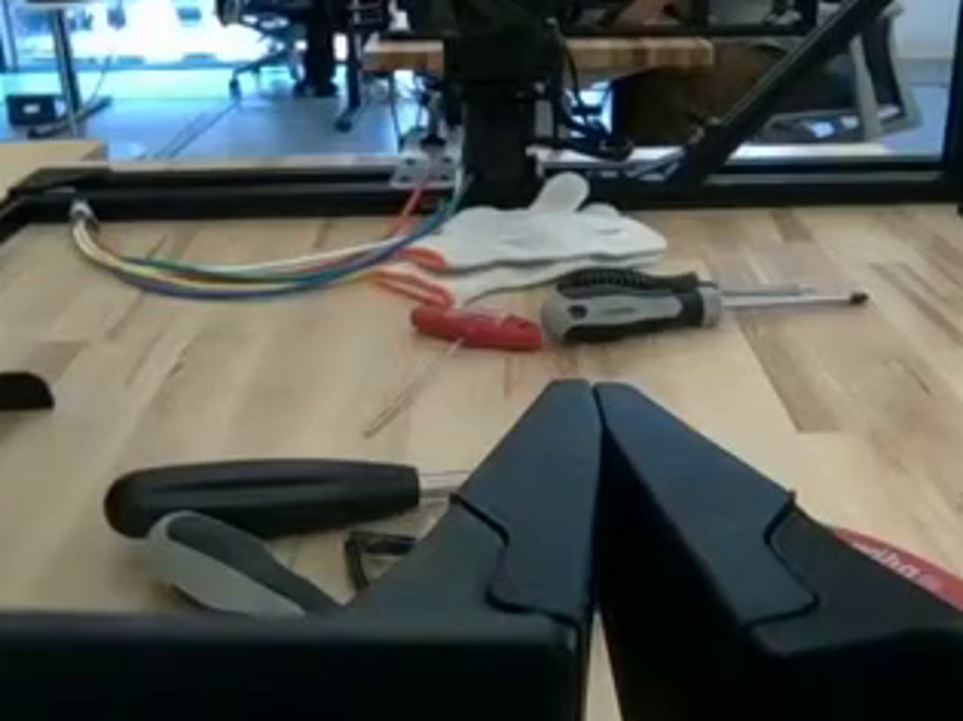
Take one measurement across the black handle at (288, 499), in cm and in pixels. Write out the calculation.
Real size: about 12.2 cm
Endpoints: (105, 499), (420, 499)
Size in the image = 420 - 105 = 315 px
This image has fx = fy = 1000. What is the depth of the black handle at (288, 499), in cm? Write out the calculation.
Distance from the camera = focal length * real size / size in the image = 1000 * 12.2 / 315 = 38.7 cm
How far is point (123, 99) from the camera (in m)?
4.064
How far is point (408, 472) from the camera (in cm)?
41.3
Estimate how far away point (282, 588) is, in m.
0.345
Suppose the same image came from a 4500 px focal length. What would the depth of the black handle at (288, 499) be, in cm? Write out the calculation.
Distance from the camera = focal length * real size / size in the image = 4500 * 12.2 / 315 = 174.3 cm
